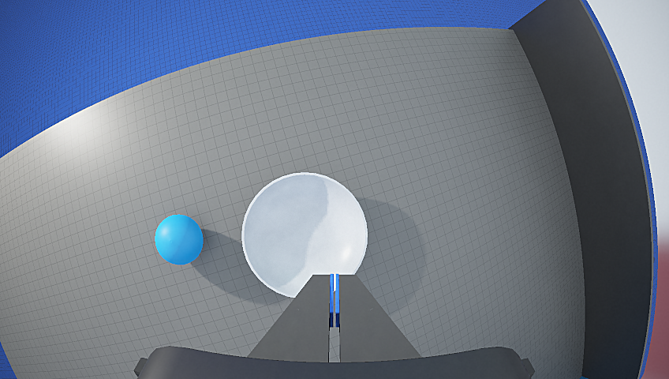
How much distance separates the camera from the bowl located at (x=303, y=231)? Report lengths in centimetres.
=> I'd say 40.4 cm.
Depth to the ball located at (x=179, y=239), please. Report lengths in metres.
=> 0.309 m.
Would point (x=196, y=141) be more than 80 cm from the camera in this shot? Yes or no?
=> No
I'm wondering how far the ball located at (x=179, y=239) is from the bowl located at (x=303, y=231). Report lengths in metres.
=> ~0.172 m
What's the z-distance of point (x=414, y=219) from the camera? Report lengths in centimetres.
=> It's roughly 44.8 cm from the lens.
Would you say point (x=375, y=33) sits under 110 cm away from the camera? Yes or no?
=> Yes
